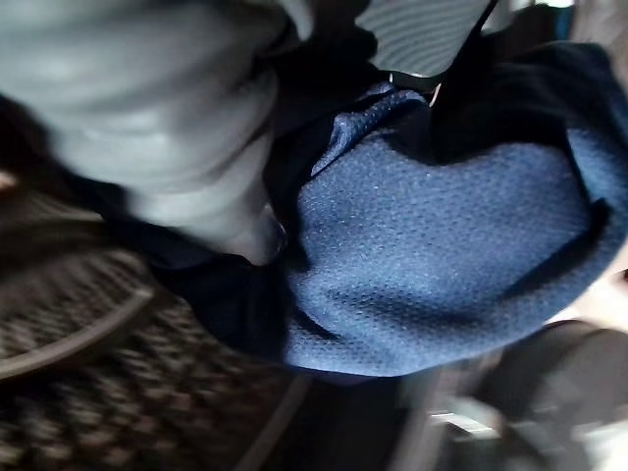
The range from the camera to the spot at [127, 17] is 5 cm.
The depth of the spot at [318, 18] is 7 cm.
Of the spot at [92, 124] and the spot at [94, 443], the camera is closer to the spot at [92, 124].
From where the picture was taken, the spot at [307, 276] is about 7 cm away.
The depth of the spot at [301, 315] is 7 cm.
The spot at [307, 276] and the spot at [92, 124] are 5 cm apart.
